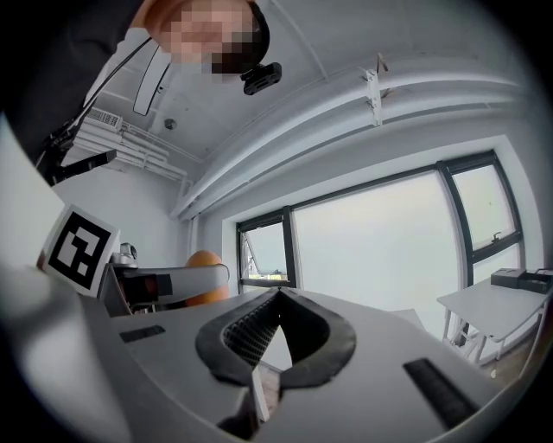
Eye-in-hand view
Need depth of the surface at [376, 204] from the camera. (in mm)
1025 mm
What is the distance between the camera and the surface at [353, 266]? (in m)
1.053 m
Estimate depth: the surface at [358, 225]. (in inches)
43.0 in
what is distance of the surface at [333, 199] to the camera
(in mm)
1241 mm
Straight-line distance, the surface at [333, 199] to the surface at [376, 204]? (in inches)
15.9 in
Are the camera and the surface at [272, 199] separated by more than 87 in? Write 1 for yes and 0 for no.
0
